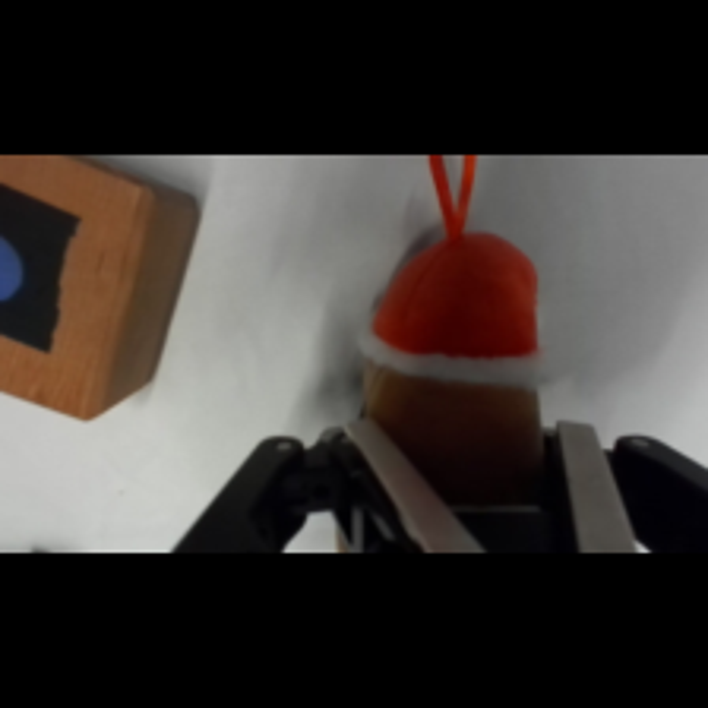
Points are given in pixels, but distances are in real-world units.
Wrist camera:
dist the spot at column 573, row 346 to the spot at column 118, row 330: 17.8 cm
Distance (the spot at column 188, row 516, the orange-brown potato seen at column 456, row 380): 15.0 cm
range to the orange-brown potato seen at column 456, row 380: 11.6 cm
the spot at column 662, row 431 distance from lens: 17.4 cm
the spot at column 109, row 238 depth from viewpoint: 12.0 cm
